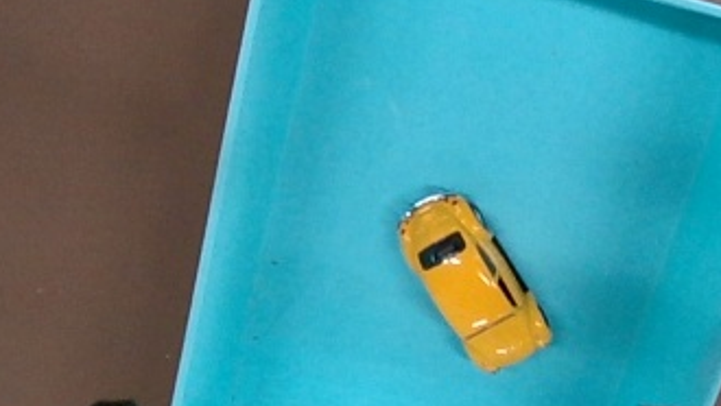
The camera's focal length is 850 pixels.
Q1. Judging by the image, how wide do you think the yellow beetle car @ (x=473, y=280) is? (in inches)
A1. 1.8 in.

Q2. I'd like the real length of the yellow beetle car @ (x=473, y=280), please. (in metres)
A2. 0.103 m.

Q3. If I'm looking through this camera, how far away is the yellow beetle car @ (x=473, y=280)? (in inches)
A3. 17.3 in.

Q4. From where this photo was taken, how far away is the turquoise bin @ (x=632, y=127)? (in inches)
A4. 17.8 in.

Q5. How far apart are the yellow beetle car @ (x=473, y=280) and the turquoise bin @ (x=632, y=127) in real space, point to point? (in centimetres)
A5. 11.7 cm.

